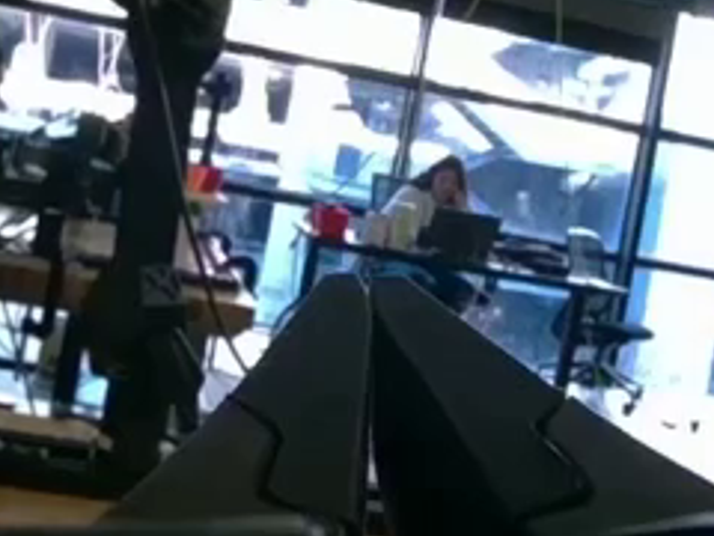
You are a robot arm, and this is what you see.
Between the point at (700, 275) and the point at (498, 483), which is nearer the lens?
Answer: The point at (498, 483).
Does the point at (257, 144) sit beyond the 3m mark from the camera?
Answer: Yes.
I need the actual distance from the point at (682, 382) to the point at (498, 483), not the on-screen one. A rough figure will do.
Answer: Approximately 5.2m.
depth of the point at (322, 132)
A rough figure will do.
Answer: Approximately 4.7m.
